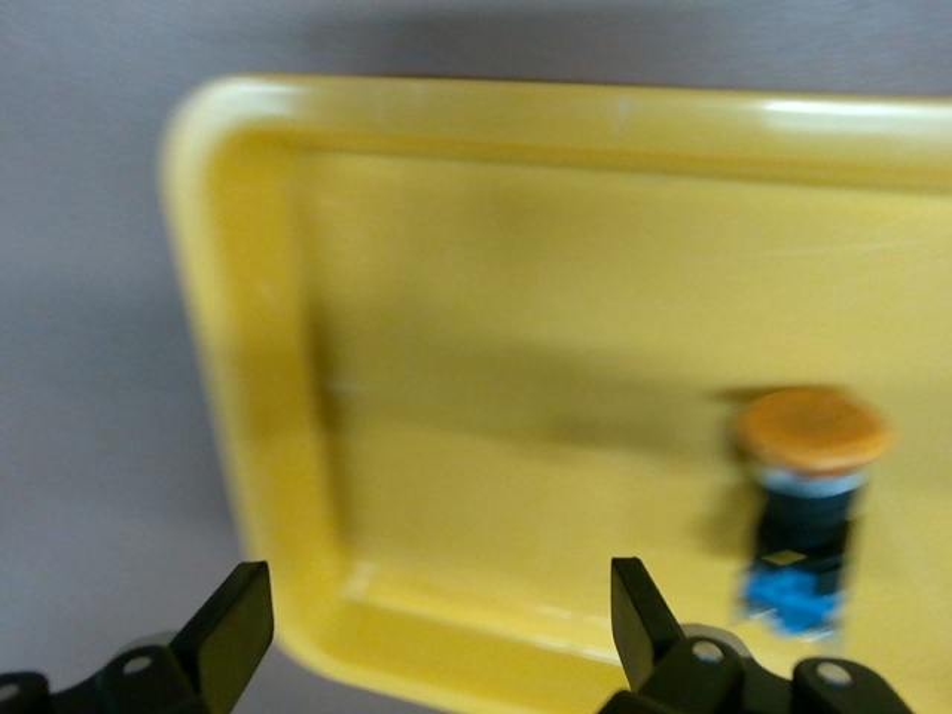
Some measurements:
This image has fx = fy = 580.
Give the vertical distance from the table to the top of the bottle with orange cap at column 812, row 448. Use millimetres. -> Its top is 35 millimeters up.
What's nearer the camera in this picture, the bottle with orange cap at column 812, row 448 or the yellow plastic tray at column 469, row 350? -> The closer one is the bottle with orange cap.
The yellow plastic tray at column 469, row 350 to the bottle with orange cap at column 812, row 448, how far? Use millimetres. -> Straight line: 112 millimeters.
